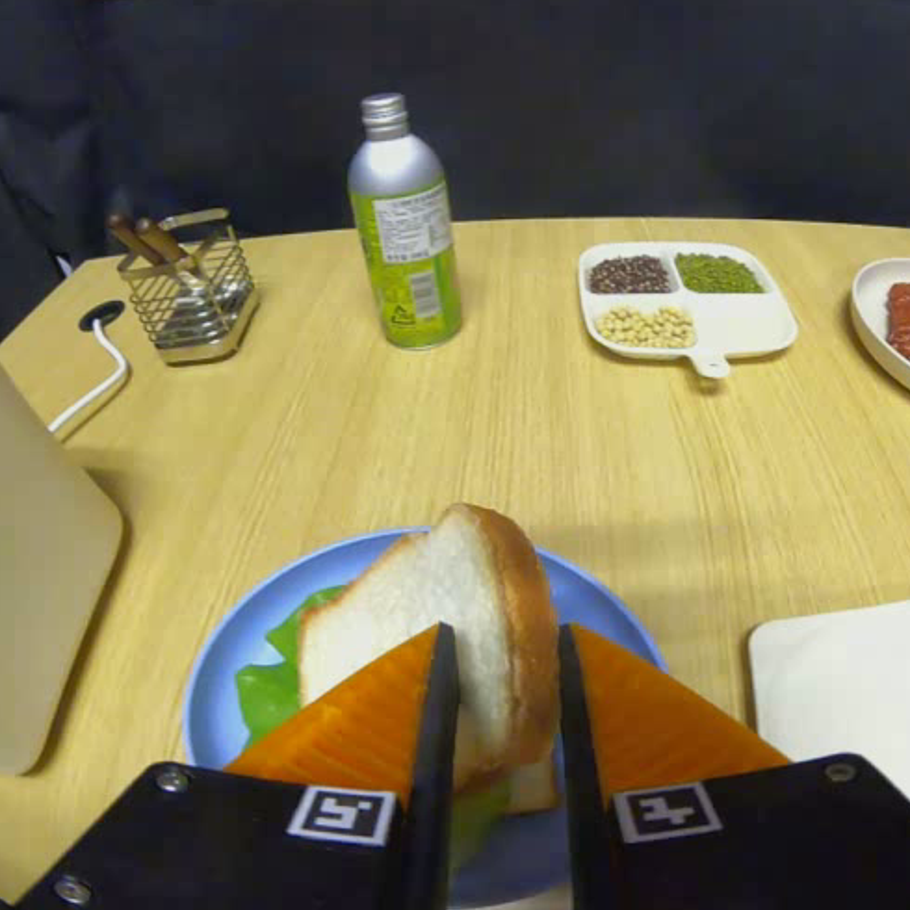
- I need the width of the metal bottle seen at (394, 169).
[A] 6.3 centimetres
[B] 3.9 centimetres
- [A] 6.3 centimetres
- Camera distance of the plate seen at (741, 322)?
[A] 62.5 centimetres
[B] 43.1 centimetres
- [B] 43.1 centimetres
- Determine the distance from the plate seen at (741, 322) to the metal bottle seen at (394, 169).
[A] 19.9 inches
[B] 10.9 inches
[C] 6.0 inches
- [B] 10.9 inches
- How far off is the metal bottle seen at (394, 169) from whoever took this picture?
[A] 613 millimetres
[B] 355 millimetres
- [B] 355 millimetres
